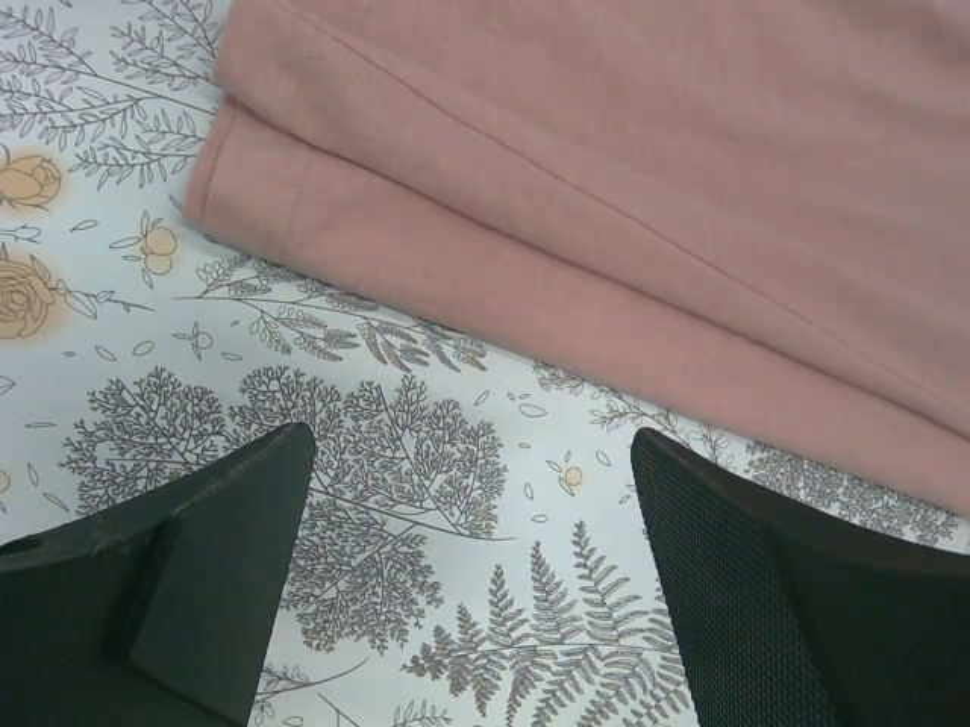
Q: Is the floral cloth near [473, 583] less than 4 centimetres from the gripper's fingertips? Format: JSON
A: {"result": false}
